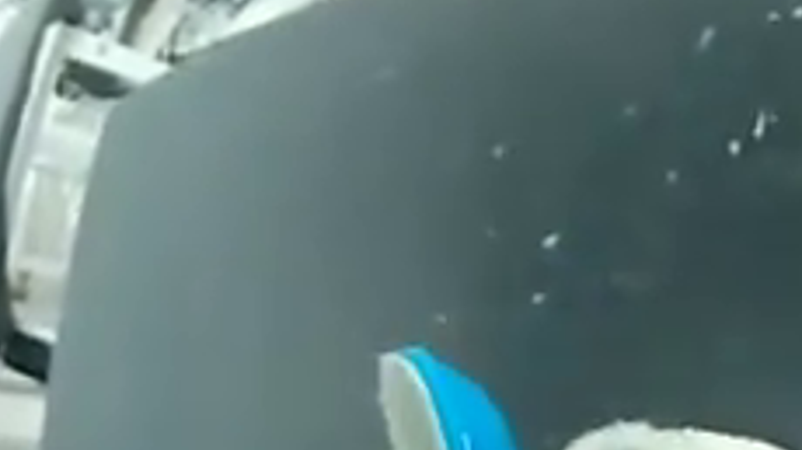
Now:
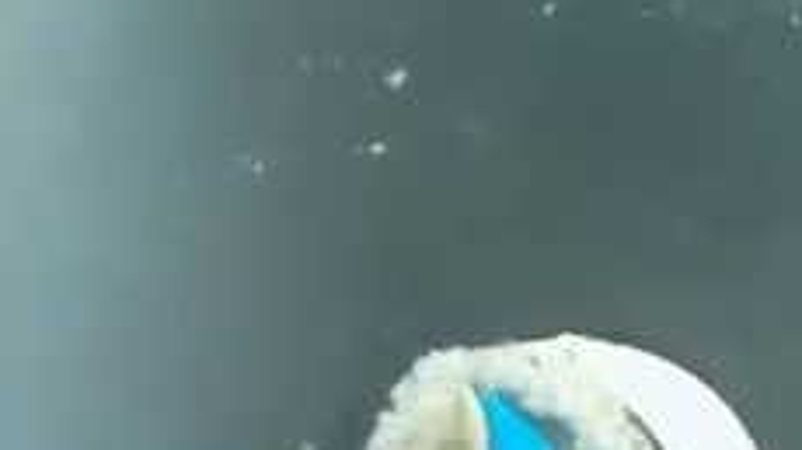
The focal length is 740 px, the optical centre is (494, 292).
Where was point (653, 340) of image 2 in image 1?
[766, 432]
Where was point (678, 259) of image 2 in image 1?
[781, 374]
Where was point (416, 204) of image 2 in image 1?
[568, 346]
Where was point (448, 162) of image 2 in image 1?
[593, 310]
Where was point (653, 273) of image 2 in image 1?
[762, 387]
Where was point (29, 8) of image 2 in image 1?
[213, 183]
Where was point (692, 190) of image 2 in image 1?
[789, 316]
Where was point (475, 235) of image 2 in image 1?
[618, 368]
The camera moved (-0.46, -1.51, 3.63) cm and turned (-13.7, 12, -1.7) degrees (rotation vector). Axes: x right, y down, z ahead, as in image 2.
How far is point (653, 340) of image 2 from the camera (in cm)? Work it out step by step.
In image 1: (766, 432)
Lens distortion: too large to triangulate
Estimated depth ≈ 15.7 cm
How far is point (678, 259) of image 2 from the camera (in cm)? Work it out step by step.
In image 1: (781, 374)
Lens distortion: too large to triangulate
Estimated depth ≈ 15.5 cm
